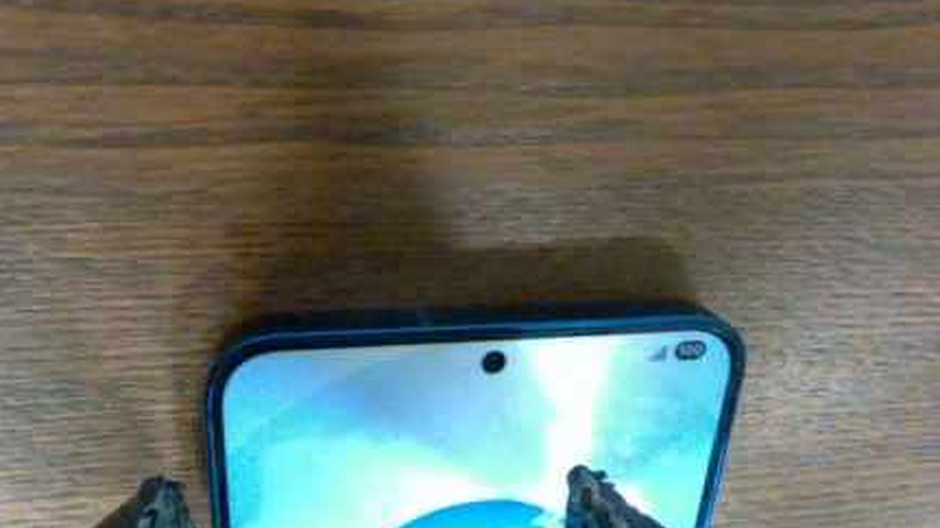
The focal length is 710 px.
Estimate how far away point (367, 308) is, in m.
0.100
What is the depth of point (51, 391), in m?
0.096
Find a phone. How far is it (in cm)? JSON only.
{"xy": [404, 426], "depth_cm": 9.8}
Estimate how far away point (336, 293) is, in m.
0.098
